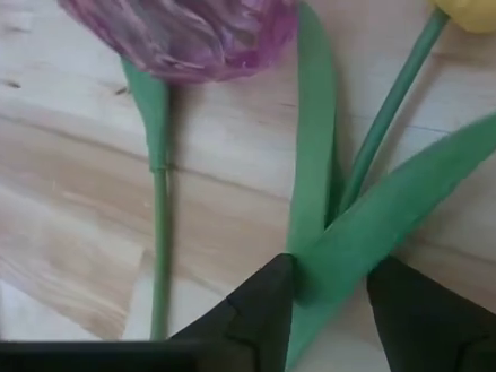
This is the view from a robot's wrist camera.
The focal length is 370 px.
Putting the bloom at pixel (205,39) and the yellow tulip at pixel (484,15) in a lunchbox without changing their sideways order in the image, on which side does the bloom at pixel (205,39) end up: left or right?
left
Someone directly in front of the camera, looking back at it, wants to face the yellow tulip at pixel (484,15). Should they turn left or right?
left
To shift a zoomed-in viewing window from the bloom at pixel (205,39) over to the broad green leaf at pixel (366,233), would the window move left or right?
right
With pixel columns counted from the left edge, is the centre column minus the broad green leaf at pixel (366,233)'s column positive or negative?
negative
